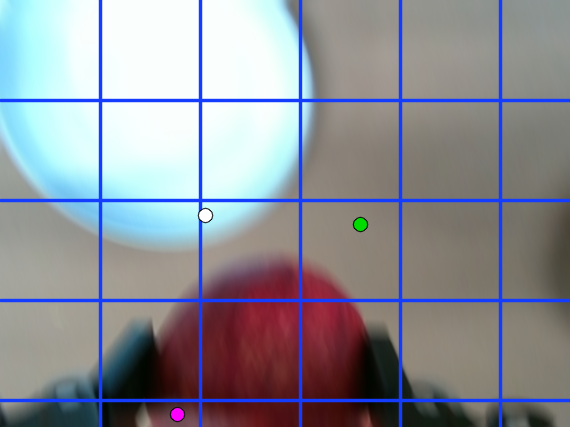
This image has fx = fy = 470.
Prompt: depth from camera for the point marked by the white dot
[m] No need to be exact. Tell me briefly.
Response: About 0.33 meters.

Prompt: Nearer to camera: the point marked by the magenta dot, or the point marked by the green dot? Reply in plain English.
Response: The point marked by the magenta dot, by the look of it.

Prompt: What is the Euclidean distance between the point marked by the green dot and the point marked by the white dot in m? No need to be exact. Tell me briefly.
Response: roughly 0.11 meters

